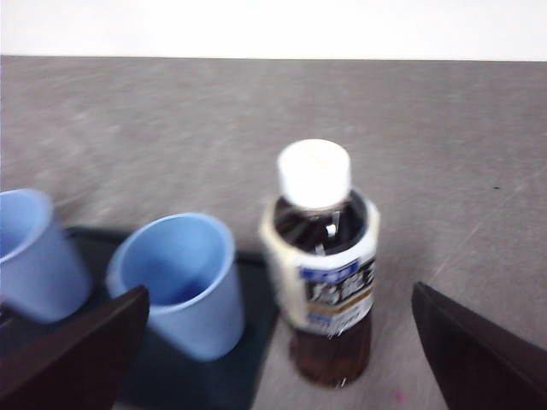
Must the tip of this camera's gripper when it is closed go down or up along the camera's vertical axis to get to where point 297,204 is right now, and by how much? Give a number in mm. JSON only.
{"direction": "up", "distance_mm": 29}

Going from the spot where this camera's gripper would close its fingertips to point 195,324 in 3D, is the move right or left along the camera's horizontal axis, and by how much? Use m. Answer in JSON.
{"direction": "left", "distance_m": 0.059}

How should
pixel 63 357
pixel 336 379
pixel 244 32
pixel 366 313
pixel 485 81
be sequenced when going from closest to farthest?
pixel 63 357 → pixel 366 313 → pixel 336 379 → pixel 485 81 → pixel 244 32

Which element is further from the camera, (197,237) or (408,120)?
(408,120)

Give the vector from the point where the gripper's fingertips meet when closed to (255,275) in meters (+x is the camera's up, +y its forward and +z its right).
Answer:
(-0.040, 0.251, -0.025)

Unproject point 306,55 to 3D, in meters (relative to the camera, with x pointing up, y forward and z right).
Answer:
(0.254, 0.662, 0.045)

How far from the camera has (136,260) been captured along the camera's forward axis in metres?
0.28

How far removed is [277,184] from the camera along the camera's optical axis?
1.514 feet

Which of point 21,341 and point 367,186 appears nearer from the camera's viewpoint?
point 21,341

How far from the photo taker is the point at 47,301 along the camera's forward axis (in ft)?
1.10

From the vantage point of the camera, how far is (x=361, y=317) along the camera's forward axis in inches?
9.07

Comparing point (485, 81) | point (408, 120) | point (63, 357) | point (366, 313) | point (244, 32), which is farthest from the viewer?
point (244, 32)

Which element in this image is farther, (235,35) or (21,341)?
(235,35)

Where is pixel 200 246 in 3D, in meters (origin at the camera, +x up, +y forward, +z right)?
(-0.034, 0.305, -0.063)

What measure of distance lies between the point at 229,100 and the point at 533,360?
0.57 meters

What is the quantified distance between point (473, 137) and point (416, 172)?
9.7cm

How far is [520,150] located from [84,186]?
535mm

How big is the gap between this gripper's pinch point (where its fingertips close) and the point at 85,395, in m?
0.06

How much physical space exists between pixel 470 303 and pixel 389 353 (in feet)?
0.28

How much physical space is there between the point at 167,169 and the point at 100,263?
0.15m

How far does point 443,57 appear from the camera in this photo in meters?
0.61

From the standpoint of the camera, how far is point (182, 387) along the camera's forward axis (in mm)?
309

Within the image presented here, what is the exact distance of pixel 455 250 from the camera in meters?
0.37

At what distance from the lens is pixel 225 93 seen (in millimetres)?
614

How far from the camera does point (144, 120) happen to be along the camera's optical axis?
1.918 ft

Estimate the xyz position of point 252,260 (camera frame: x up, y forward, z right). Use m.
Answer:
(-0.058, 0.386, -0.028)

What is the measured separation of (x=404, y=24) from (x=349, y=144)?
0.784ft
